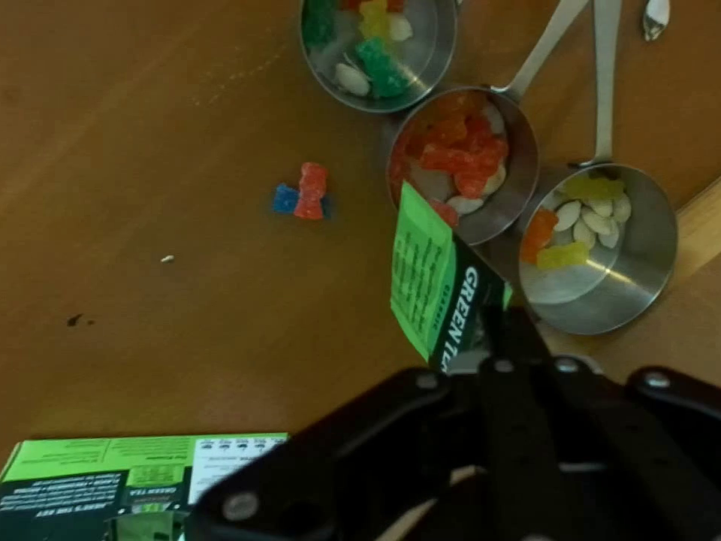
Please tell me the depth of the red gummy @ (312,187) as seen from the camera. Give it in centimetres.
Around 25.3 centimetres.

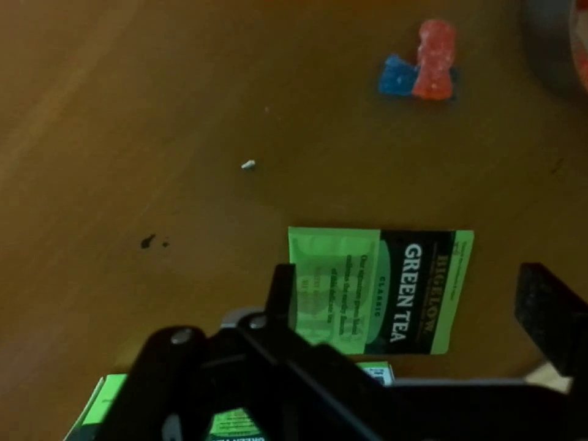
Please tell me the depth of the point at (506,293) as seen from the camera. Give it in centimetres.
Around 19.5 centimetres.

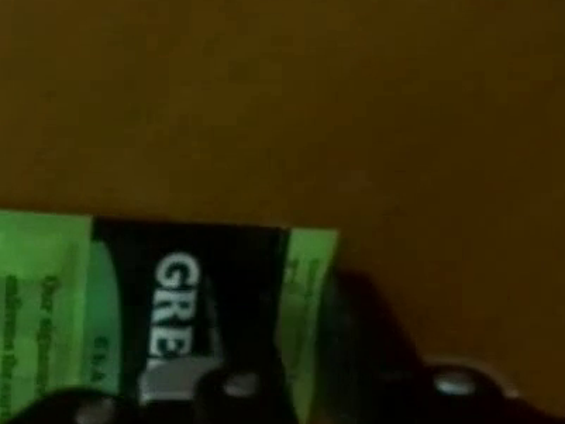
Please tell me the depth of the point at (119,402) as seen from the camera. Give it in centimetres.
Around 12.1 centimetres.

